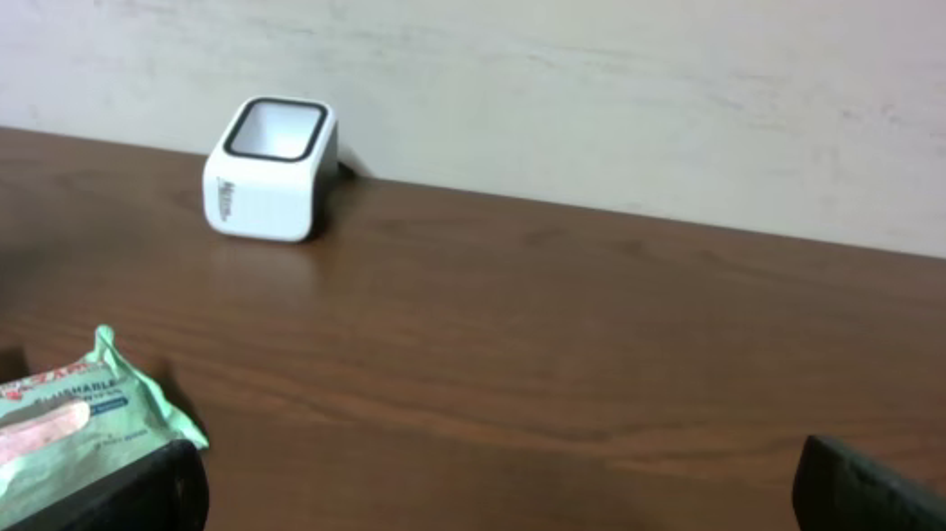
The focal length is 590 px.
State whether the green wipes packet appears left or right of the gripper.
left
